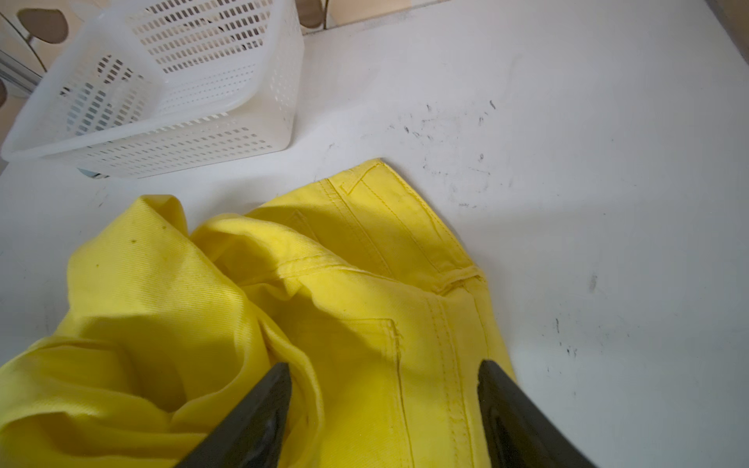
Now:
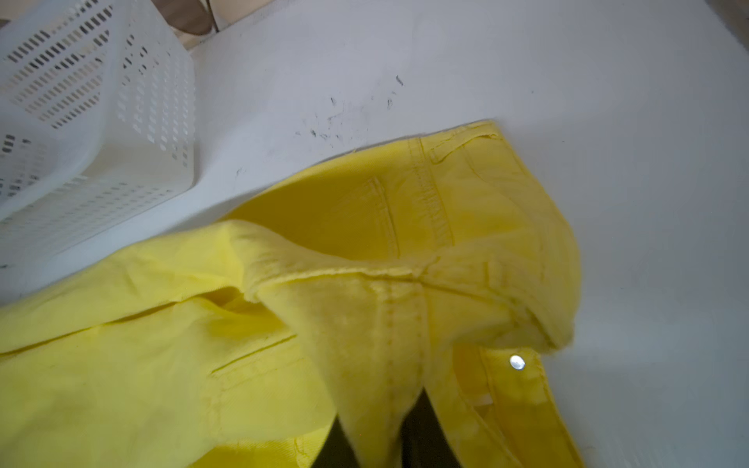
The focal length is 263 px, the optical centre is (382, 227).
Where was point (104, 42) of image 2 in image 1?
[234, 14]
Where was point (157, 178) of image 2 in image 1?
[268, 133]
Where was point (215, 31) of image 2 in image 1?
[323, 28]
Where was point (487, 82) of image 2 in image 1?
[573, 124]
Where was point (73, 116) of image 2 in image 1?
[185, 67]
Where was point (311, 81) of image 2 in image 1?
[411, 87]
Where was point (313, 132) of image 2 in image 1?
[406, 129]
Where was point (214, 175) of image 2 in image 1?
[307, 144]
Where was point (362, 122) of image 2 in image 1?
[454, 130]
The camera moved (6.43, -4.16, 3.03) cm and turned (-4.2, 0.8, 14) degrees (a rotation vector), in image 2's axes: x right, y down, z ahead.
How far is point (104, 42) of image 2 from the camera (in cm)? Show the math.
Match in image 1: (234, 14)
Lens distortion: small, but non-square pixels can throw off triangulation
Depth ≈ 34.7 cm
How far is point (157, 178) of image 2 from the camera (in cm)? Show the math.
Match in image 1: (268, 133)
Lens distortion: small
With the camera's turn undone = (268, 133) rotated by (4.2, -0.8, -14) degrees = (238, 142)
Shift in x = 238 - 157 = 81 px
Pixels from centre = 238 - 382 = -144 px
Depth = (focal length × move right - pixels from centre × move ahead) / shift = (263 × 6.43 - (-144) × 3.03) / 81 = (1691.09 - (-436.32)) / 81 = 2127.41 / 81 = 26.3 cm
